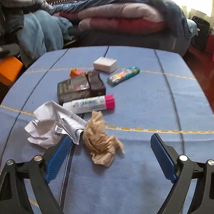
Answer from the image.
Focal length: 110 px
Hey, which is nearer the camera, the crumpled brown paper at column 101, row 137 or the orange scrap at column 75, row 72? the crumpled brown paper
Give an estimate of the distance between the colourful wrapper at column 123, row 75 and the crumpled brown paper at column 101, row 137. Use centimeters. about 15 centimetres
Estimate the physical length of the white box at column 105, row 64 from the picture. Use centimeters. about 6 centimetres
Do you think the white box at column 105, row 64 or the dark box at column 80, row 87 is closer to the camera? the dark box
